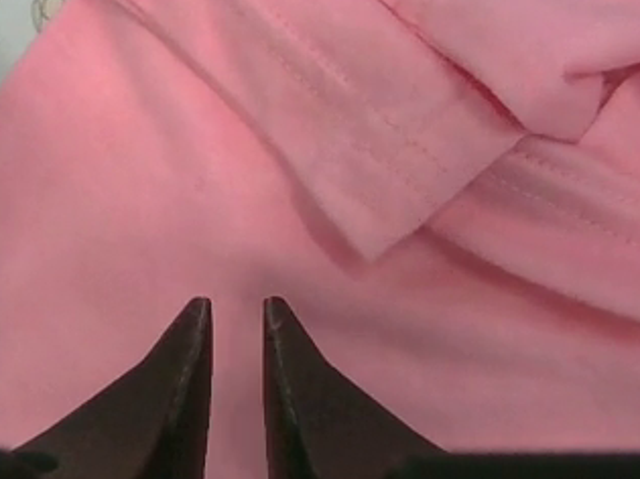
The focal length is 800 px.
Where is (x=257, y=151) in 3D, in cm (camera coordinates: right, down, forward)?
(-1.4, -1.9, 17.4)

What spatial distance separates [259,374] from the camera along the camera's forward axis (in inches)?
6.91

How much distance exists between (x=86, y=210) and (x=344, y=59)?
7.2 centimetres

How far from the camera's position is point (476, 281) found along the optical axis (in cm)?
16.6

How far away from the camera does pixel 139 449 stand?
7.8 centimetres

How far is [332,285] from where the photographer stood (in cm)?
17.1

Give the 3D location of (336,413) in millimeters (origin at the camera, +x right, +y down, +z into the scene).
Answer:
(2, 20, 92)

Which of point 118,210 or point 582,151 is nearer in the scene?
point 582,151

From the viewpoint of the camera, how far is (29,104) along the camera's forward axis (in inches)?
7.50

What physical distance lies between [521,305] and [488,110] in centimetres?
4.0

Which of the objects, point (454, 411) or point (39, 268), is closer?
point (454, 411)

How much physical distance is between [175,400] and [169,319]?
8.9cm

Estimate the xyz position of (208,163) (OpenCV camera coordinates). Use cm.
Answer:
(-2.5, -1.7, 17.6)

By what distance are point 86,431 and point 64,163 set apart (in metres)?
0.117

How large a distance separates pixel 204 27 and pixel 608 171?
8.7cm

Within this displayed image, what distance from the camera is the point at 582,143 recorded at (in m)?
0.156

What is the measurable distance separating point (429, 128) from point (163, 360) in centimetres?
7.3

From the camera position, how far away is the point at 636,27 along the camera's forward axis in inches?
5.91

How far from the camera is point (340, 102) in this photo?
0.160 m

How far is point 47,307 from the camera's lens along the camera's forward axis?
0.626ft
